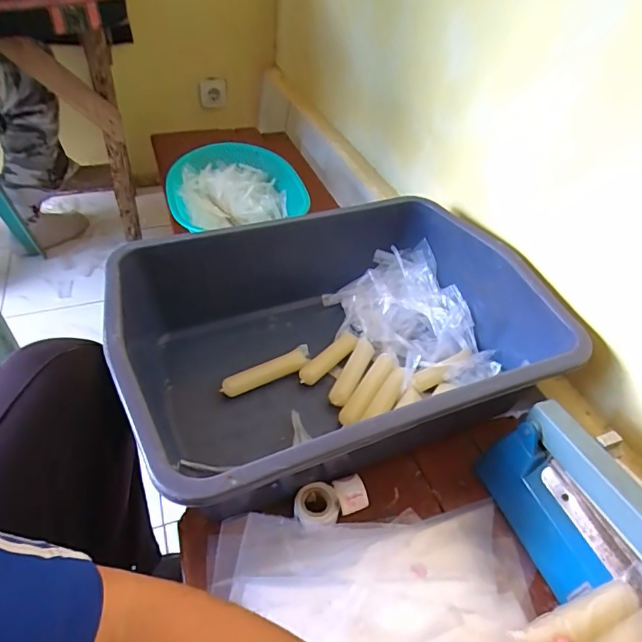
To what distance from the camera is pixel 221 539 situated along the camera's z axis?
1.560ft

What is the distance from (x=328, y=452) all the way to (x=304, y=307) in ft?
1.193

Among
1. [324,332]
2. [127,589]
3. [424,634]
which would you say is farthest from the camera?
[324,332]

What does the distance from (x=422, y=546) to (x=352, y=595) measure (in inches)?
3.61

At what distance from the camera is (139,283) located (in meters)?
0.638

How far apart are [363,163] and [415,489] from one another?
0.713m

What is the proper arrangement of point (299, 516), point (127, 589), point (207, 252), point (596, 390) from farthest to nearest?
1. point (207, 252)
2. point (596, 390)
3. point (299, 516)
4. point (127, 589)

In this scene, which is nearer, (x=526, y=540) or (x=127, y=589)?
(x=127, y=589)

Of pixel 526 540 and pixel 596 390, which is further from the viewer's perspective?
pixel 596 390

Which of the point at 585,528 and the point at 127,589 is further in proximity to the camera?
the point at 585,528

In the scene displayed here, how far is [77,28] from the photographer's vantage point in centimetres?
96.9

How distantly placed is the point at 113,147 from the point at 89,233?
0.395 meters

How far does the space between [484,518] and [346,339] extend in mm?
288

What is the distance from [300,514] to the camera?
0.486 meters

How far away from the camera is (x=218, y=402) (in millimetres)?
608

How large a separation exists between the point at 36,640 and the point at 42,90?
1169mm

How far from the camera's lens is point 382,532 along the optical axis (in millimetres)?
488

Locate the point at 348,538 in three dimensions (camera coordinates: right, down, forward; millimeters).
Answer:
(28, 222, 482)

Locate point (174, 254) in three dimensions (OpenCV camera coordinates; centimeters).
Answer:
(-19.8, -9.0, 64.0)

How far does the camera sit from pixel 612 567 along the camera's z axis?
41.2cm

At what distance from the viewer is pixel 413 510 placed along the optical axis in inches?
20.36

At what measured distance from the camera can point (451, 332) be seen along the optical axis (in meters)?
0.685

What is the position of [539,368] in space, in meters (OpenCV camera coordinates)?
(0.230, 0.050, 0.498)
